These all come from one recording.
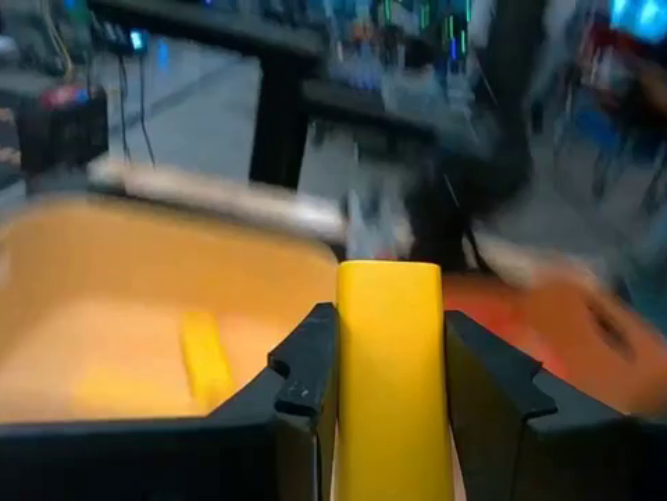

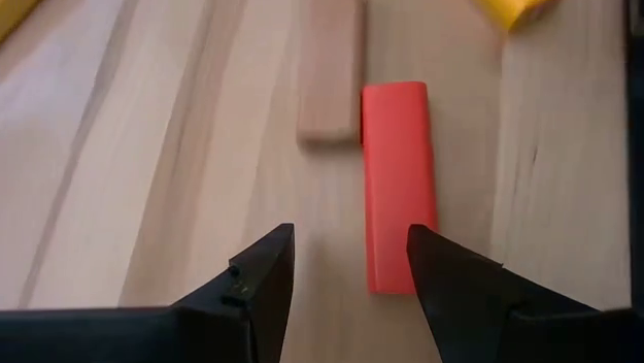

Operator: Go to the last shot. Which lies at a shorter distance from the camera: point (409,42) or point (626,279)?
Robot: point (626,279)
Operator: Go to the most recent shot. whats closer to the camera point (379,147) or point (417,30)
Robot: point (379,147)
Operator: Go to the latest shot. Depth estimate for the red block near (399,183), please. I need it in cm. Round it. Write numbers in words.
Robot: twelve centimetres
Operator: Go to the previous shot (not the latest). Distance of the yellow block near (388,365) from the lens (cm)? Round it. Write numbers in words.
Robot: nine centimetres
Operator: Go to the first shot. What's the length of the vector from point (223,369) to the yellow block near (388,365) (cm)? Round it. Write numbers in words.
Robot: twenty-two centimetres
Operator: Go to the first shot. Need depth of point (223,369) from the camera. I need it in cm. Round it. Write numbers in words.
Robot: twenty-nine centimetres
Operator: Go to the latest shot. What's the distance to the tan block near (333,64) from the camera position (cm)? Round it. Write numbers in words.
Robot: fourteen centimetres
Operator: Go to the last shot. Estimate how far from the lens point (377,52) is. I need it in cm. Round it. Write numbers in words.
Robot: fourteen centimetres
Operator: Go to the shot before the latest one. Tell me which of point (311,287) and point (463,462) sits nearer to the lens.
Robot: point (463,462)
